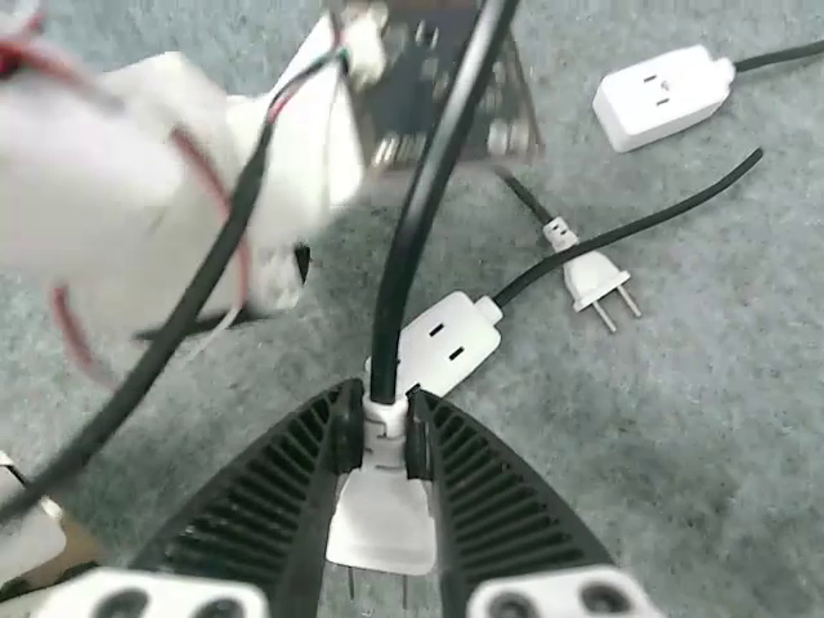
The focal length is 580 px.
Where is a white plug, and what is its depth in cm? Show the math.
Location: (653, 99)
Edge pixels: (653, 59), (680, 130)
Size in the image = √((680 - 653)² + (130 - 59)²) = 76 px
Real size ≈ 3.3 cm
Distance from the camera = focal length · real size / size in the image = 580 · 3.3 / 76 = 25.2 cm
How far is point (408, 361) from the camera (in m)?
0.221
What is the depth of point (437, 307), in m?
0.229
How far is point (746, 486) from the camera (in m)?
0.231
